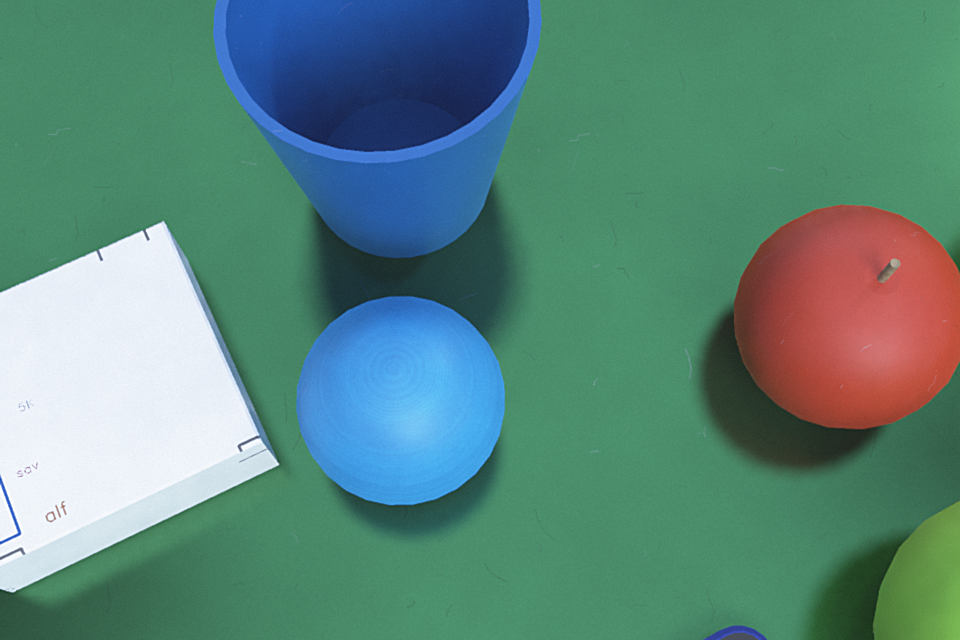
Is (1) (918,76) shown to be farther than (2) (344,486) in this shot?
Yes

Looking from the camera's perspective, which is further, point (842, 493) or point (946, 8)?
point (946, 8)

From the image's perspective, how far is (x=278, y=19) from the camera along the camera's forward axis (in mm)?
316

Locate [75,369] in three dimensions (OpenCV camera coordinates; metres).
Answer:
(-0.111, 0.014, 0.316)

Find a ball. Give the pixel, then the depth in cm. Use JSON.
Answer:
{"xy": [400, 400], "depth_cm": 28.5}

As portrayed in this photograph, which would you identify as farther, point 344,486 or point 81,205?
point 81,205

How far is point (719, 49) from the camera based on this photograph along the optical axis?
38.4 cm

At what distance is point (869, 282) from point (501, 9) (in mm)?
121

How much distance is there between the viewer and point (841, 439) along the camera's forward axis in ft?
1.111

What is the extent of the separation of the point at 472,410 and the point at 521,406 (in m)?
0.051

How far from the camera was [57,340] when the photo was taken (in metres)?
0.318

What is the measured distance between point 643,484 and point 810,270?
80mm

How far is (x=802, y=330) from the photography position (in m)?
0.297

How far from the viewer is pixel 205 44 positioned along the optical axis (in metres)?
0.385

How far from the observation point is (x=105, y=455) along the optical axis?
0.307 meters

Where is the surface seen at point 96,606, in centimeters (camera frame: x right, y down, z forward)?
(-10.8, 8.1, 32.3)

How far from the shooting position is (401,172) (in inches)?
11.06

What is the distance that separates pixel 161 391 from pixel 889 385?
194mm
